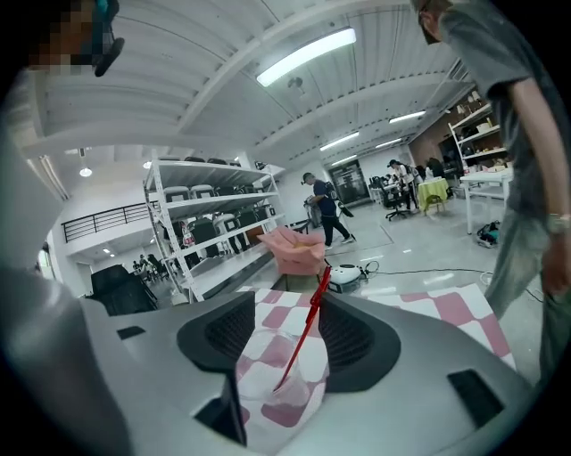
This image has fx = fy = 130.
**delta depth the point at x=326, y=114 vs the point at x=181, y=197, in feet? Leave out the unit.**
3.8

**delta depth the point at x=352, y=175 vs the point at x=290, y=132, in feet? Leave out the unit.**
6.5

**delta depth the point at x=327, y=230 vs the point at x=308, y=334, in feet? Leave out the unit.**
8.5

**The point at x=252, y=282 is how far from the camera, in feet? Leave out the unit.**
6.6

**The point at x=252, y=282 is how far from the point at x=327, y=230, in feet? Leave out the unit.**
6.1

